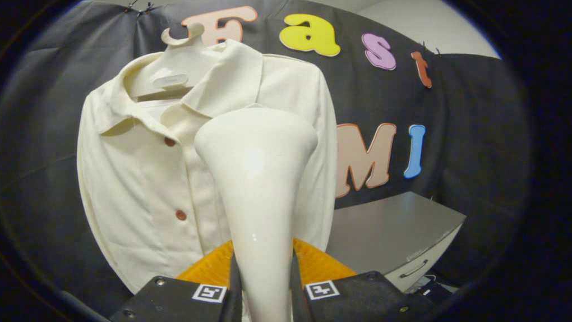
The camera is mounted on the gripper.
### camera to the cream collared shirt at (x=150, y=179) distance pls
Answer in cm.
Approximately 17.5 centimetres.

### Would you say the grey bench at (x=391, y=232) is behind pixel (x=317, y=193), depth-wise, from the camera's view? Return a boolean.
True

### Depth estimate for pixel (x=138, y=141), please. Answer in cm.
Approximately 16.8 centimetres.

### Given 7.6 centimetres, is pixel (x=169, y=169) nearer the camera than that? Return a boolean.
False

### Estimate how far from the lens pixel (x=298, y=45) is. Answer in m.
Approximately 0.515 metres.

